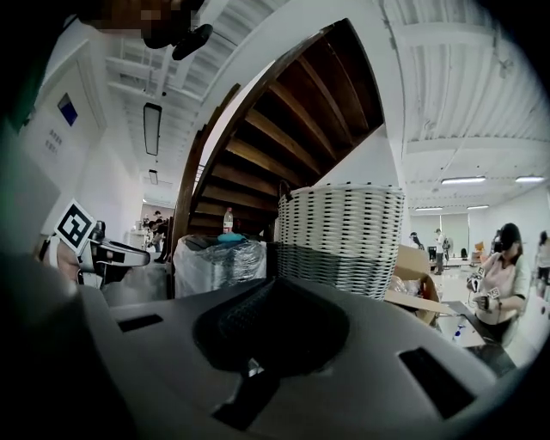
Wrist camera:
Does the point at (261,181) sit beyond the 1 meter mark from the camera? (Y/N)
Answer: Y
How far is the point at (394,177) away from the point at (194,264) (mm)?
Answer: 1960 millimeters
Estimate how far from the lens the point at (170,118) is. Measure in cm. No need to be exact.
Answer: 132 centimeters
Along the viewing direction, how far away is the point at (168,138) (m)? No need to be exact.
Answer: 1.75 meters
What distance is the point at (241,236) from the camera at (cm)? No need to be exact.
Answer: 87 centimeters
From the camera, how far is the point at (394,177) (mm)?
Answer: 1119 millimeters
